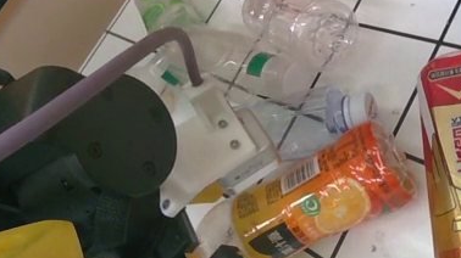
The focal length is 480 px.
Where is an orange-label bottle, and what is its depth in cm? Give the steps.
Location: (356, 180)
Edge pixels: (239, 236), (403, 154)
Size in pixels = sqrt((403 - 239)**2 + (236 - 154)**2) = 183 px
Actual size ~ 12.7 cm
Depth = focal length * actual size / size in pixels = 480 * 12.7 / 183 = 33.3 cm
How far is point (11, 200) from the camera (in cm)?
20.6
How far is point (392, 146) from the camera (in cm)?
32.5
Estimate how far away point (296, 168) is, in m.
0.34
